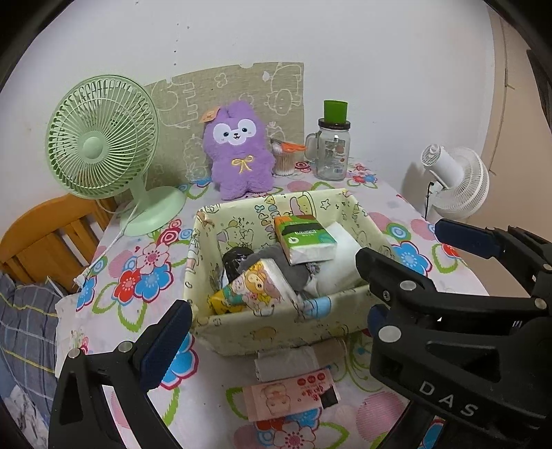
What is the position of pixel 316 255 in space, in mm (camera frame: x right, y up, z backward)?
(40, -15, -220)

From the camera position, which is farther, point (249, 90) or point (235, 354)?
point (249, 90)

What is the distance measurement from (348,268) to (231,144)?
0.330 metres

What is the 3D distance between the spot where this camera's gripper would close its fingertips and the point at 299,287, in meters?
0.099

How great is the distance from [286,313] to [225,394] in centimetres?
13.1

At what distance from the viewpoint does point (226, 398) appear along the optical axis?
0.571ft

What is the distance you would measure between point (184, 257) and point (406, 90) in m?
0.790

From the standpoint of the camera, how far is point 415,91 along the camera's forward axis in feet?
1.540

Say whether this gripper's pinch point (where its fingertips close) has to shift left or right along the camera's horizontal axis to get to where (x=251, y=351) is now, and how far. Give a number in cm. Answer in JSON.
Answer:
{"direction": "left", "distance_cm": 2.7}

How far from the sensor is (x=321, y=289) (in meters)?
0.222

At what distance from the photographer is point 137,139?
244mm

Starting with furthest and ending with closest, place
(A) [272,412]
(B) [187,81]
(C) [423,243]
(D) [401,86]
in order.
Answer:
(D) [401,86], (B) [187,81], (C) [423,243], (A) [272,412]

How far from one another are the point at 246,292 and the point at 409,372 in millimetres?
153

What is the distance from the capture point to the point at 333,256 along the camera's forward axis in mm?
227

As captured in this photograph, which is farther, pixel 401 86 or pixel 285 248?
pixel 401 86

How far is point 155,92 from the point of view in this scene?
337 mm

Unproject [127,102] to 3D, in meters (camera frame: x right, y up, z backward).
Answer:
(-0.218, 0.201, -0.197)

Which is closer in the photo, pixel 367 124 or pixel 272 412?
pixel 272 412

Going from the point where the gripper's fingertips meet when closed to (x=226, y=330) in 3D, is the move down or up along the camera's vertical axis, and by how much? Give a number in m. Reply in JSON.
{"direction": "down", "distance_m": 0.030}

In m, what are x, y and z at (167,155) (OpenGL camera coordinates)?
(-0.280, 0.219, -0.454)

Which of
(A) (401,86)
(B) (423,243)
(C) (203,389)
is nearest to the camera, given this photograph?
(C) (203,389)

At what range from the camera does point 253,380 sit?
190 mm

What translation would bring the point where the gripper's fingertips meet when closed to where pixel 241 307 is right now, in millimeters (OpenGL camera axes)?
(-34, -26, -56)

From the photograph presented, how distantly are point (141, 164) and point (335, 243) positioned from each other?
1.083 feet

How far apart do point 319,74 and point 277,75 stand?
0.368 ft

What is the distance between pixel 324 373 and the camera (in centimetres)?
18.8

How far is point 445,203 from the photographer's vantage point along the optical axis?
56.1cm
